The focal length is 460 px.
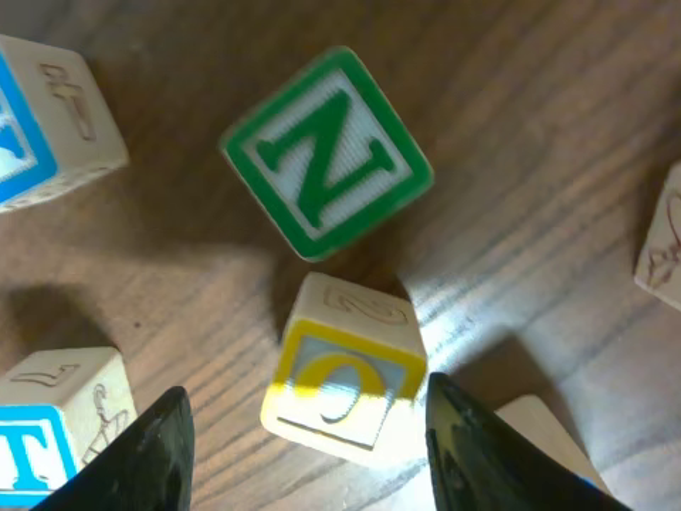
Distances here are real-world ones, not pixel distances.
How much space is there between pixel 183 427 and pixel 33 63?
8.2 cm

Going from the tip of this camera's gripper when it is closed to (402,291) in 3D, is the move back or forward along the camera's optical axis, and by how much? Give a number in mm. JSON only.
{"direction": "forward", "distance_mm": 29}

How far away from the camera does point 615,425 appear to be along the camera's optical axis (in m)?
0.131

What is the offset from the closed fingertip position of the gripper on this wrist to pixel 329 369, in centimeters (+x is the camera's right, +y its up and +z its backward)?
(0.7, 1.0, -0.3)

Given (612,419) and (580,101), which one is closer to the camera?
(580,101)

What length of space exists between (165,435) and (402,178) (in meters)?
0.062

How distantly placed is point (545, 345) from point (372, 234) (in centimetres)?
5.4

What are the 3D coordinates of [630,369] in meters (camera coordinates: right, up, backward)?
(0.075, -0.030, -0.126)

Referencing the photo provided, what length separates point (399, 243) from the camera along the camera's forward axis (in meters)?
0.120

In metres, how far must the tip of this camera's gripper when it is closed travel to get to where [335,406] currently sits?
0.010

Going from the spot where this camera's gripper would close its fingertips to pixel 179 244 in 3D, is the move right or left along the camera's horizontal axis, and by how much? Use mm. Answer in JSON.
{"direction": "left", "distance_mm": 35}

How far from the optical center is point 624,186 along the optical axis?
11.4 centimetres

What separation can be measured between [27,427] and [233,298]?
0.196 ft

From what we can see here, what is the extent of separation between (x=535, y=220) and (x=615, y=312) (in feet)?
0.104

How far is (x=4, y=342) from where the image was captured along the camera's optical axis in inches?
5.30

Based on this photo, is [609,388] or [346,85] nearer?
[346,85]

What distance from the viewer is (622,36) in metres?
0.106

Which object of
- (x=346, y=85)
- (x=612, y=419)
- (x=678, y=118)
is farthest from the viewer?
(x=612, y=419)

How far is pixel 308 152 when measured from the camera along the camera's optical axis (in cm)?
8.4

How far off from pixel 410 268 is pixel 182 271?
6.2cm

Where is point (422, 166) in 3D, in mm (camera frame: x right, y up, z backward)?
(14, 16, -84)

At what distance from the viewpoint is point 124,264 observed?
0.126 metres

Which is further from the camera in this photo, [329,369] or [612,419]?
[612,419]

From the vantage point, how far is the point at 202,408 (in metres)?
0.137

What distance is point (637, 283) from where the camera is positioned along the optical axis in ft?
0.388

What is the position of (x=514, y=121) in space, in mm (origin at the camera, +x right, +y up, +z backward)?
(40, 31, -111)

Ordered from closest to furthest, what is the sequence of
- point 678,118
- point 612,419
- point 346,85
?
1. point 346,85
2. point 678,118
3. point 612,419
